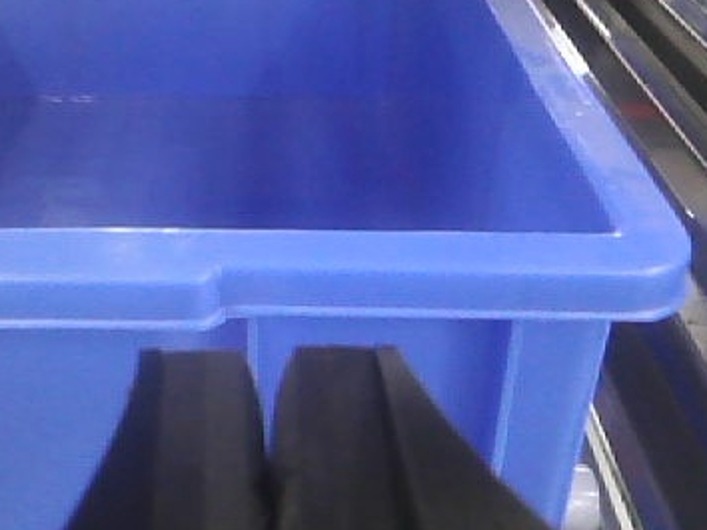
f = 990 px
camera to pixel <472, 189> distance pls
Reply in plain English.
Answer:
Depth: 17.3 inches.
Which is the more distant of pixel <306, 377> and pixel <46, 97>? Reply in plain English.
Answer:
The more distant is pixel <46, 97>.
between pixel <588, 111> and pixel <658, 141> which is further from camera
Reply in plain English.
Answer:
Pixel <658, 141>.
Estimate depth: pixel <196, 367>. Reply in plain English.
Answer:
I'd estimate 4.1 inches.
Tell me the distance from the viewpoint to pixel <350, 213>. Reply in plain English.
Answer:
Close to 22.6 inches.
